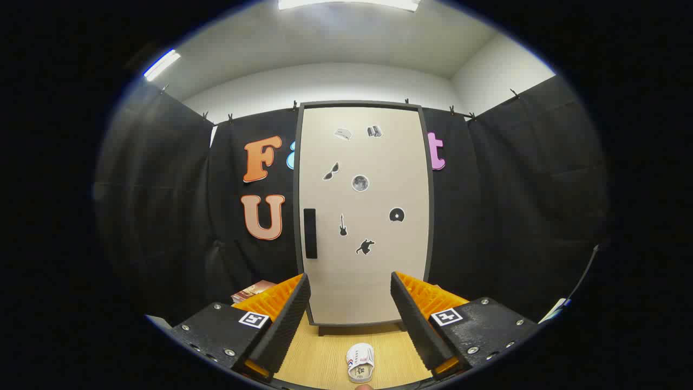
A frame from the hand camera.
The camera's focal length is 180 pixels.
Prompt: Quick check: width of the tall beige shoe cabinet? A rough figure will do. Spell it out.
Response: thirty-four centimetres

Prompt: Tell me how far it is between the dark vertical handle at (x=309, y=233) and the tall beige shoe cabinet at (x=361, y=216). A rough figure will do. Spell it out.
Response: fourteen centimetres

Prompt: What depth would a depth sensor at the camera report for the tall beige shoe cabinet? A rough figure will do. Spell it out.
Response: forty-three centimetres

